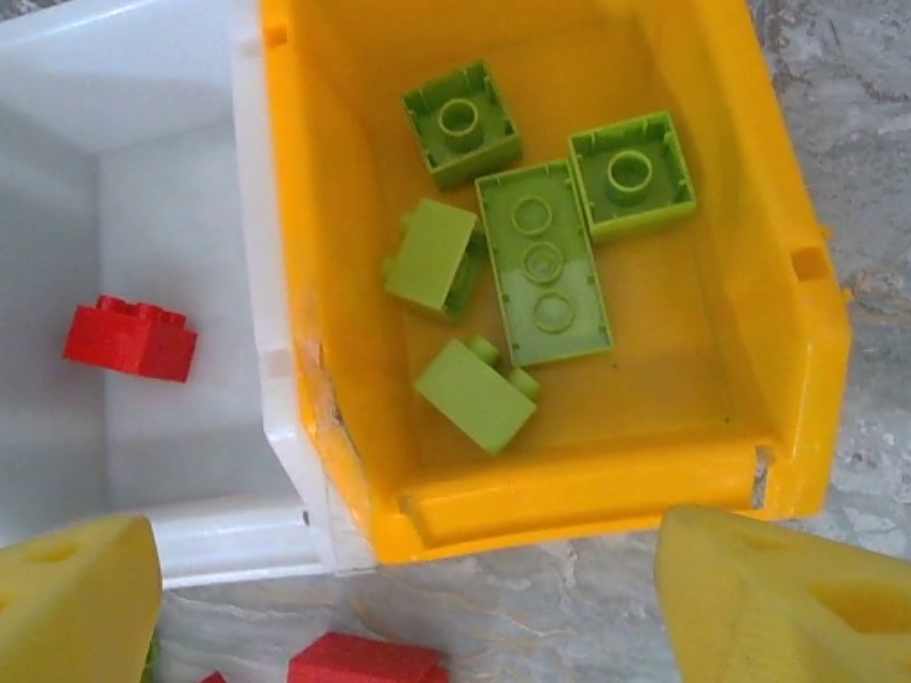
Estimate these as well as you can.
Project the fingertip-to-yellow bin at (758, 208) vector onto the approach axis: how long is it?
3.1 inches
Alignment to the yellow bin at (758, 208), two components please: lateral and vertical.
right: 3.1 inches; up: 0.8 inches
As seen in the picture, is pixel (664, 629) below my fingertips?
yes
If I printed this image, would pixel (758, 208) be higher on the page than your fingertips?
yes
